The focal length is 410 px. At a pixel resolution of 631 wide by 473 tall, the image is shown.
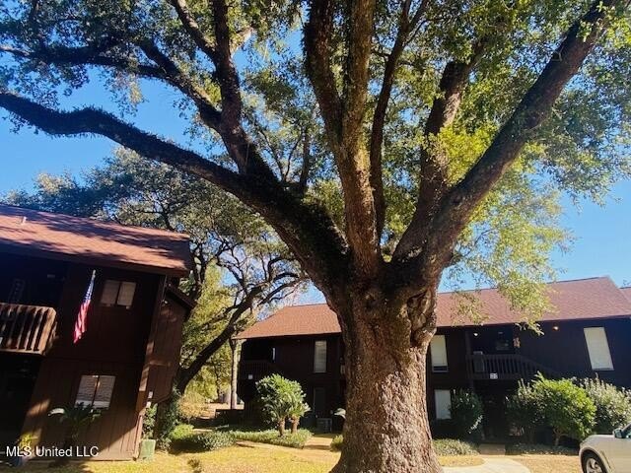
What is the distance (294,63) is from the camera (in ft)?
41.1

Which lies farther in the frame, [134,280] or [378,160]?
[134,280]

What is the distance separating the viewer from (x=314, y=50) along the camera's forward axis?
6.71 metres

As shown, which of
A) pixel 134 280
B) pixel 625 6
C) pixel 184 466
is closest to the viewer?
pixel 625 6

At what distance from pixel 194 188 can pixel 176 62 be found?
8240 millimetres

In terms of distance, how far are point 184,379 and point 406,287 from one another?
15.8m

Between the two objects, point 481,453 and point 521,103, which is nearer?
point 521,103

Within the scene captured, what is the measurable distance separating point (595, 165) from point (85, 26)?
12.3 m

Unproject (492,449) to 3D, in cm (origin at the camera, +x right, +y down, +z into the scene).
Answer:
(706, 852, 1647)

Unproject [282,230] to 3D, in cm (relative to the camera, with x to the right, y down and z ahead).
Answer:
(-65, -13, 809)

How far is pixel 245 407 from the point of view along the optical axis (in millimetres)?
25812

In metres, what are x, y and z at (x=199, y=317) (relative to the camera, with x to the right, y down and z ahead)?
(-8.87, 6.23, 31.61)

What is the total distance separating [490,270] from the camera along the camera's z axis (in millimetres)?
15375

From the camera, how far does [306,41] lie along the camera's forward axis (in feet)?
22.4

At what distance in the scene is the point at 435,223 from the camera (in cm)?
667

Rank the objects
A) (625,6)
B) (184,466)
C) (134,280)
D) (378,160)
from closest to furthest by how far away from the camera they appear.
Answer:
(625,6)
(378,160)
(184,466)
(134,280)

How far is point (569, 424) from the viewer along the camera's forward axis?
623 inches

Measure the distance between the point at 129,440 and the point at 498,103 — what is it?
43.4ft

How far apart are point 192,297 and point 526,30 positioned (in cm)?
1859

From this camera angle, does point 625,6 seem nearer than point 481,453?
Yes

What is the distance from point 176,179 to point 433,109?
48.1ft

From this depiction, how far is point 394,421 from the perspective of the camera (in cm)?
652

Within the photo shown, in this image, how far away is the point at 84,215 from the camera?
20.8m
